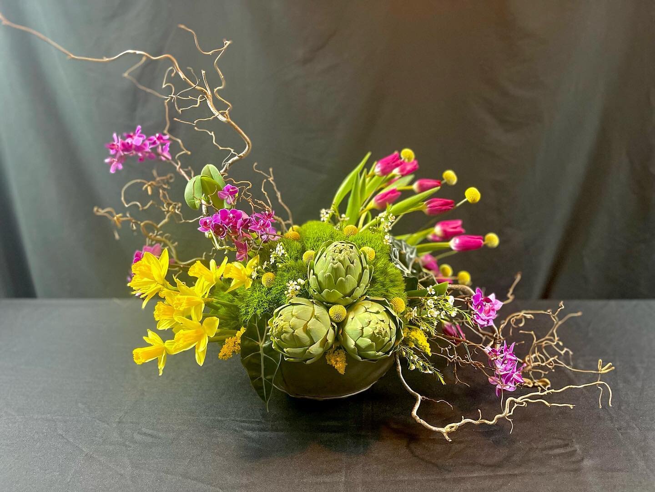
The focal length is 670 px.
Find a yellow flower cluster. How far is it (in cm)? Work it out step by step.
Location: (187, 307)
Endpoints: (133, 356), (258, 257)
Size in the image = √((258 - 133)² + (356 - 257)²) = 159 px
Real size ≈ 23.3 cm
Depth = focal length · real size / size in the image = 670 · 23.3 / 159 = 98.2 cm
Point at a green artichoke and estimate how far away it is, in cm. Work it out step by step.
Location: (301, 330)
Endpoints: (281, 305), (321, 355)
Size in the image = √((321 - 281)² + (355 - 305)²) = 64 px
Real size ≈ 8.9 cm
Depth = focal length · real size / size in the image = 670 · 8.9 / 64 = 93.2 cm
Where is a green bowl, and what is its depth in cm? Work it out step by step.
Location: (330, 378)
Endpoints: (274, 383), (392, 365)
Size in the image = √((392 - 274)² + (383 - 365)²) = 119 px
Real size ≈ 18.5 cm
Depth = focal length · real size / size in the image = 670 · 18.5 / 119 = 104.2 cm
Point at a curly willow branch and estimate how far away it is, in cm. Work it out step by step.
Location: (506, 407)
Endpoints: (411, 411), (610, 396)
Size in the image = √((610 - 411)² + (411 - 396)²) = 200 px
Real size ≈ 30.4 cm
Depth = focal length · real size / size in the image = 670 · 30.4 / 200 = 101.8 cm
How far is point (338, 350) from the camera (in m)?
0.98
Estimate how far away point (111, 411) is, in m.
1.14
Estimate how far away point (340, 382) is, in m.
1.04
